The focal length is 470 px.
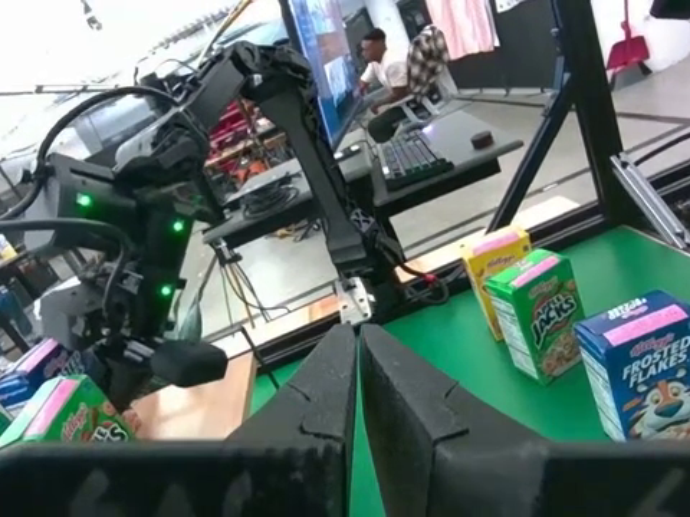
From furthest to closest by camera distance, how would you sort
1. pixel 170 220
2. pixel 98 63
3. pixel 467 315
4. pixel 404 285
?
pixel 98 63 → pixel 404 285 → pixel 467 315 → pixel 170 220

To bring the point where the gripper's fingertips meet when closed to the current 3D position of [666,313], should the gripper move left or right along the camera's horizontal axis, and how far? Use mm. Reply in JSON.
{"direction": "right", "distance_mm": 228}

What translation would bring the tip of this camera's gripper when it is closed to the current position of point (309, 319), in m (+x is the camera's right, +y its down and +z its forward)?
(-0.067, 0.088, 0.715)

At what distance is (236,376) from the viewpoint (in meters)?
0.472

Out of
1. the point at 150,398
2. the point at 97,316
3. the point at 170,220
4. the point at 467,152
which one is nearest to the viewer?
the point at 97,316

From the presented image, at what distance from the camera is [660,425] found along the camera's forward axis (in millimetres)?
371

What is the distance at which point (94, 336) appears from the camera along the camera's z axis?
0.357 meters

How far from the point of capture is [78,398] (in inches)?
11.73

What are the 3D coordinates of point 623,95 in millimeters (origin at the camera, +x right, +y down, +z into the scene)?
(2146, -1265, 3739)

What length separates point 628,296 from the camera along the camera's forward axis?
0.564 meters

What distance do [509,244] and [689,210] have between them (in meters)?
0.359

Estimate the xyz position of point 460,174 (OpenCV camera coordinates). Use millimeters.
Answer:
(259, -190, 1075)

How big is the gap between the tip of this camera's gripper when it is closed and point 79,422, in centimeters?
26.7

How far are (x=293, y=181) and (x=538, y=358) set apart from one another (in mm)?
834

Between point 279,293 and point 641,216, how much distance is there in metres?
2.626

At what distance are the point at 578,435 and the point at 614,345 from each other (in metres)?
0.131

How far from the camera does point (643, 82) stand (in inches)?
150.14

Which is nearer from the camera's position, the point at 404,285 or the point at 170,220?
the point at 170,220

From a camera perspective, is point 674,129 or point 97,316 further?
point 674,129

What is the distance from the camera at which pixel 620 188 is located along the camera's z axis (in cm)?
67.8

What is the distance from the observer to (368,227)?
69.7 cm

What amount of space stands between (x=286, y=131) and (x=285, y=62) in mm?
90

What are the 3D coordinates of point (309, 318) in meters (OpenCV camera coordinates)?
(-0.065, 0.107, 0.831)

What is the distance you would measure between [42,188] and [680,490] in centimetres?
41.6

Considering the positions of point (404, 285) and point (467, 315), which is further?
point (404, 285)

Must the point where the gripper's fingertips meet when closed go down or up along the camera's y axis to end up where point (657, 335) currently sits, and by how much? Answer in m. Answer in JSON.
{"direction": "down", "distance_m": 0.035}

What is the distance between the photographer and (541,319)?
0.473m
